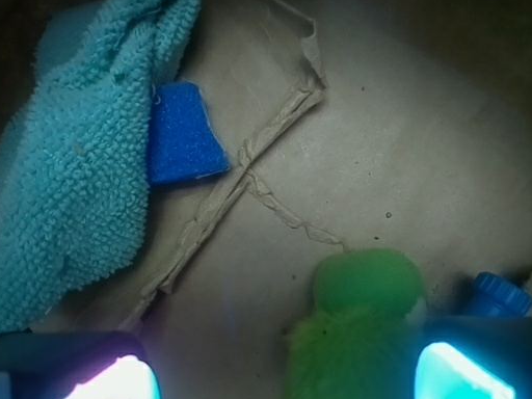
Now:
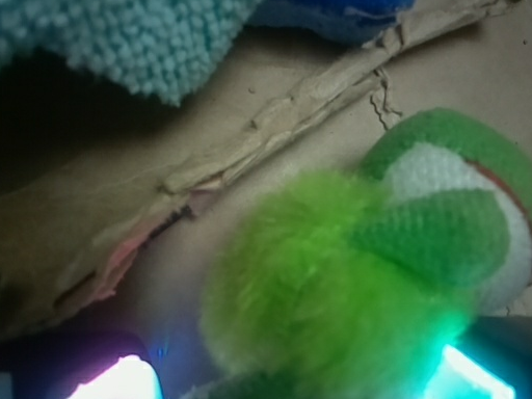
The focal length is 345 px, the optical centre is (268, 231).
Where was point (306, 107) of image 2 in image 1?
[205, 219]
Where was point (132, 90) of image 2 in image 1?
[106, 277]
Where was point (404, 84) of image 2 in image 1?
[270, 169]
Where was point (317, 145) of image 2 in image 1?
[224, 231]
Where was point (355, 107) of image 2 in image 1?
[241, 199]
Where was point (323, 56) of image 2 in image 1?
[210, 179]
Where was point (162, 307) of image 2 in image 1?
[172, 337]
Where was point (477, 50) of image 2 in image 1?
[320, 118]
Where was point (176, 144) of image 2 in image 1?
[148, 262]
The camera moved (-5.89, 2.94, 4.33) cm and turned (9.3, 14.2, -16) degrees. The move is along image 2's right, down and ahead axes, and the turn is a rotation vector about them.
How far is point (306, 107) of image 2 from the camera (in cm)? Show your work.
Match in image 1: (205, 219)
Lens distortion: small
With the camera's turn undone = (205, 219) rotated by (-9.3, -14.2, 16) degrees = (109, 245)
Parallax in x = 109 - 306 = -197 px
Pixels from centre = 109 - 268 = -159 px
Depth = (focal length * move right - pixels from centre * move ahead) / parallax = (345 * (-5.89) - (-159) * 4.33) / (-197) = (-2032.05 - (-688.47)) / (-197) = -1343.58 / (-197) = 6.8 cm
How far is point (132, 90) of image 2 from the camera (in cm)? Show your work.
Match in image 1: (106, 277)
Lens distortion: small
With the camera's turn undone = (106, 277) rotated by (-9.3, -14.2, 16) degrees = (-38, 278)
Parallax in y = 278 - 90 = 188 px
Pixels from centre = 278 - 231 = 47 px
Depth = (focal length * move down - pixels from centre * move ahead) / parallax = (345 * 2.94 - 47 * 4.33) / 188 = (1014.3 - 203.51) / 188 = 810.79 / 188 = 4.3 cm
